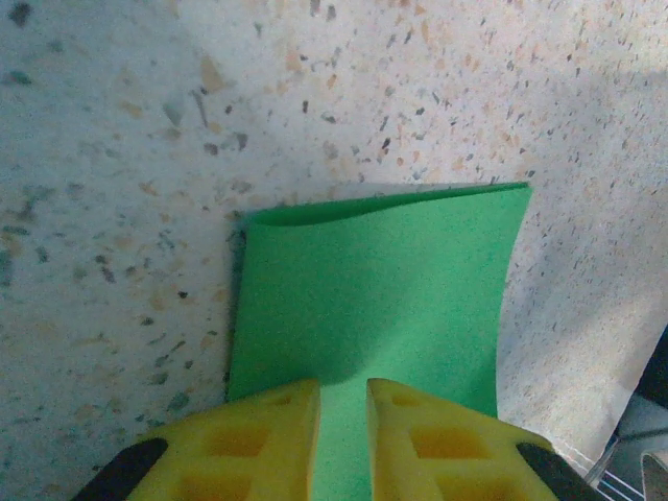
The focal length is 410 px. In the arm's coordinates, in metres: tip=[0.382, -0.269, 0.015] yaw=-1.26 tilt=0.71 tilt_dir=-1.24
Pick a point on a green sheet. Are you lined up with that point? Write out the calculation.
Green sheet: at (370, 287)
Going straight down, the gripper lands at: (329, 390)
Offset right in the image ≈ 0.011 m
Offset up in the image ≈ 0.024 m
Image right, in the arm's axes = (cos(yaw), sin(yaw)) = (cos(-1.26), sin(-1.26)) = (0.306, -0.952)
Image up, in the arm's axes = (-sin(yaw), cos(yaw)) = (0.952, 0.306)
Move = offset right * image right + offset up * image up = 0.011 * (0.306, -0.952) + 0.024 * (0.952, 0.306) = (0.026, -0.003) m
New position = tip + move = (0.382, -0.269) + (0.026, -0.003) = (0.408, -0.272) m
Length of the move = sqrt(0.026^2 + (-0.003)^2) = 0.026 m
Lined up (within 0.02 m)? 0.026 >= 0.02, so no
